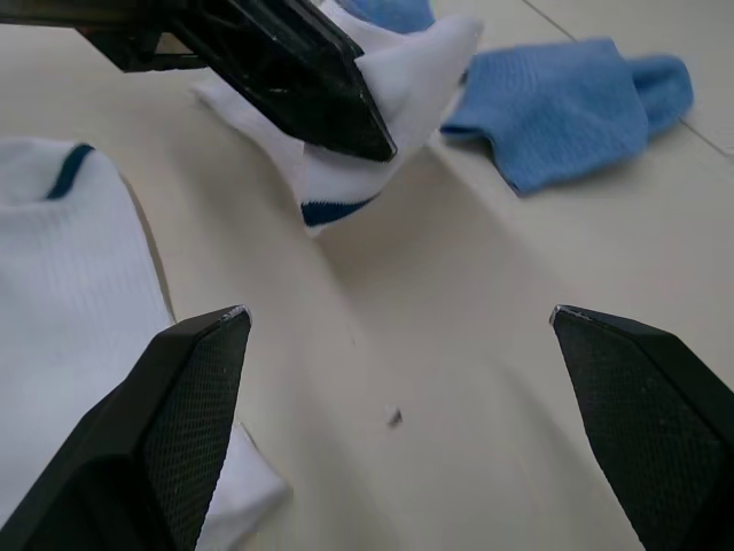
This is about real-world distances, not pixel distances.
The direct distance between pixel (505, 94) and pixel (410, 282) works out to 0.116m.
Comparing pixel (134, 287) with pixel (505, 94), the nearer to the camera is pixel (134, 287).
Seen from the camera, of pixel (286, 110) and pixel (410, 282) the further one is pixel (410, 282).
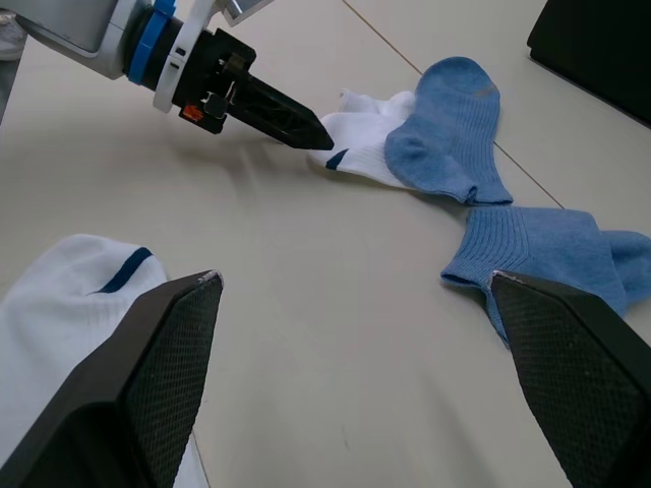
The direct distance between pixel (387, 86) and pixel (542, 222) works out to 0.212m.
Comparing pixel (39, 372) with pixel (486, 88), the nearer to the camera is pixel (39, 372).
Seen from the camera, of pixel (187, 258) and pixel (592, 125) the further one is pixel (592, 125).
